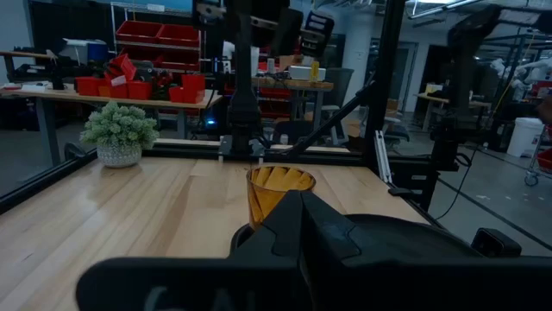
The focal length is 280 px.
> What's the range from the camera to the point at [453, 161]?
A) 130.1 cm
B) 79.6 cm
B
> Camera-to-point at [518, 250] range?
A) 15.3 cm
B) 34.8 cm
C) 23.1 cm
B
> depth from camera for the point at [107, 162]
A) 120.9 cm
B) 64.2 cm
B
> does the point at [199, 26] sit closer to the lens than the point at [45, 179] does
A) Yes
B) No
A
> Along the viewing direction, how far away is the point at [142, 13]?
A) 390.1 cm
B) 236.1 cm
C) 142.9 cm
A
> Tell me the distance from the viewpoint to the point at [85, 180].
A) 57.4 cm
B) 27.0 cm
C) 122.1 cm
A
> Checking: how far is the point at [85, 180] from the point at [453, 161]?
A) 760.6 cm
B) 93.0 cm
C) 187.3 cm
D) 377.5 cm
B
